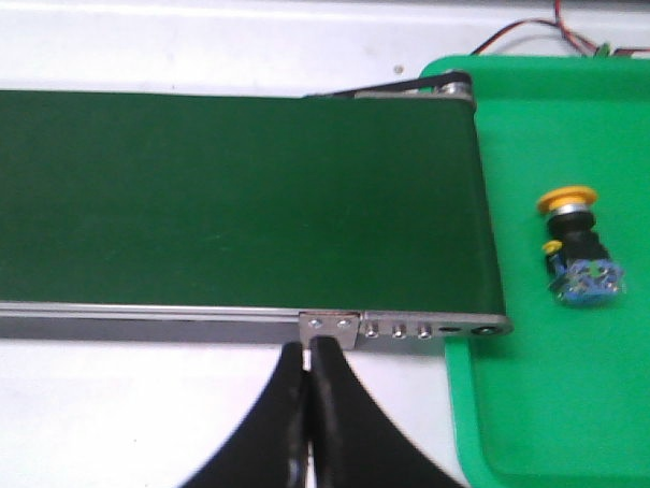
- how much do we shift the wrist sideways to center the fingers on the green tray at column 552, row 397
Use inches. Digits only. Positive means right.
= +5.8
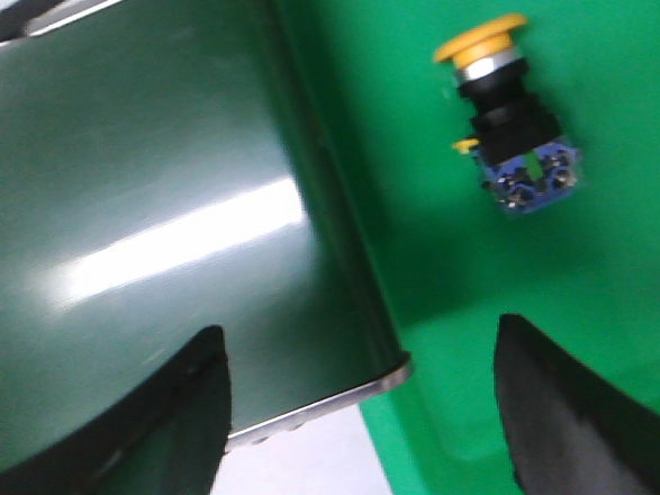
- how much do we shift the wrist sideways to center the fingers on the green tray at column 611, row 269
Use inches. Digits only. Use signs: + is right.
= +4.4
